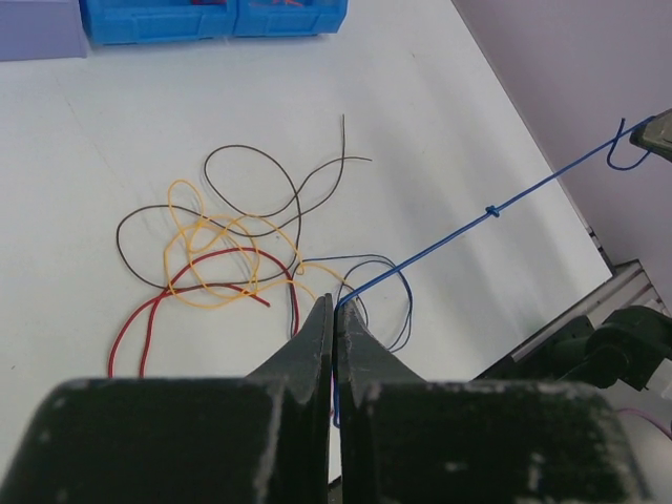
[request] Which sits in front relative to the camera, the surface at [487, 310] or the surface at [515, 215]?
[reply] The surface at [487, 310]
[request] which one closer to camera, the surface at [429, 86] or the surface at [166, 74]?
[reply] The surface at [166, 74]
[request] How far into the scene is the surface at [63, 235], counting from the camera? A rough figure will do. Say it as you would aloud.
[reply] Thirty-seven centimetres
